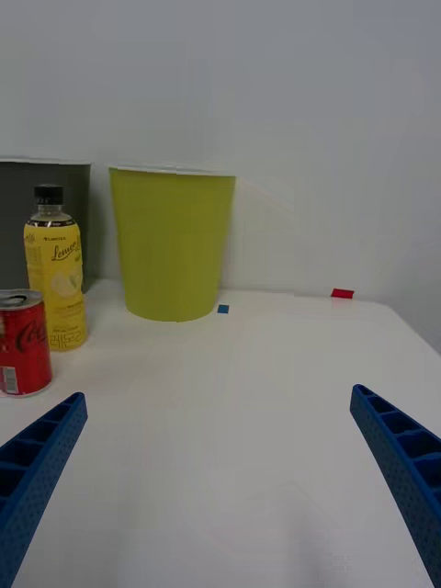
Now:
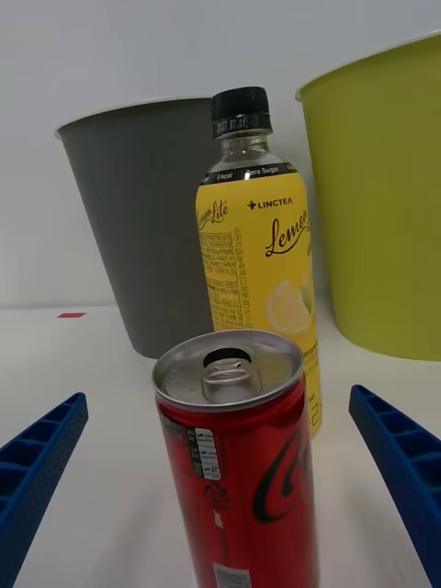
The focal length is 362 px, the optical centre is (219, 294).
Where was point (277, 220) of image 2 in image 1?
[57, 246]
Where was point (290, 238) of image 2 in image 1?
[64, 254]
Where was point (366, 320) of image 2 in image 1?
[131, 297]
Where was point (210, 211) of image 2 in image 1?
[28, 237]
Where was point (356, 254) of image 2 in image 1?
[127, 260]
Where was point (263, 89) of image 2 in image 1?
[58, 188]
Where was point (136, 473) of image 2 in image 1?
out of view
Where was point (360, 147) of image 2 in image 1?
[126, 208]
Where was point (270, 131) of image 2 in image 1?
[61, 205]
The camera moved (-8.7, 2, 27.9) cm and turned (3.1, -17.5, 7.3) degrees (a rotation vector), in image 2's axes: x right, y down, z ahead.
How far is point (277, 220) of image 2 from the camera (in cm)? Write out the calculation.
Match in image 1: (57, 246)
Lens distortion: small
Without the rotation = (57, 246) rotated by (-3.1, 17.5, -7.3) degrees = (174, 281)
Parallax in x = 174 − 277 = -103 px
Pixels from centre = 174 − 219 = -45 px
Depth = (focal length × move right − pixels from centre × move ahead) ÷ parallax = (362 × (-8.7) − (-45) × 27.9) ÷ (-103) = (-3149.4 − (-1255.5)) ÷ (-103) = -1893.9 ÷ (-103) = 18.4 cm
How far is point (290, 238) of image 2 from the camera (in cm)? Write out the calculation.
Match in image 1: (64, 254)
Lens distortion: small
Without the rotation = (64, 254) rotated by (-3.1, 17.5, -7.3) degrees = (181, 288)
Parallax in x = 181 − 290 = -109 px
Pixels from centre = 181 − 219 = -38 px
Depth = (focal length × move right − pixels from centre × move ahead) ÷ parallax = (362 × (-8.7) − (-38) × 27.9) ÷ (-109) = (-3149.4 − (-1060.2)) ÷ (-109) = -2089.2 ÷ (-109) = 19.2 cm
